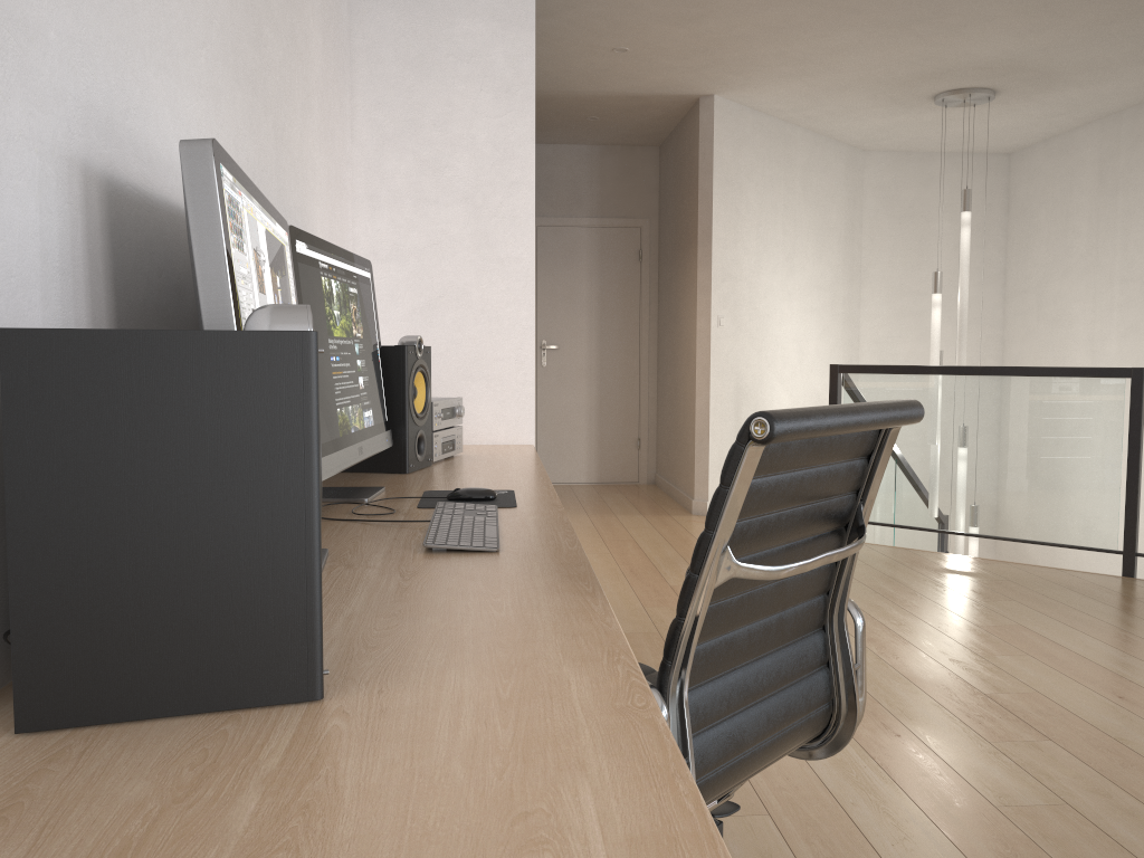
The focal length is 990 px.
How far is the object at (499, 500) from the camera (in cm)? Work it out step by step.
Edges: (419, 500), (515, 498)
True span: about 20.4 cm
Apparent span = sqrt((515 - 419)^2 + (500 - 498)^2) = 96 px
Depth = focal length * true span / apparent span = 990 * 20.4 / 96 = 210.4 cm
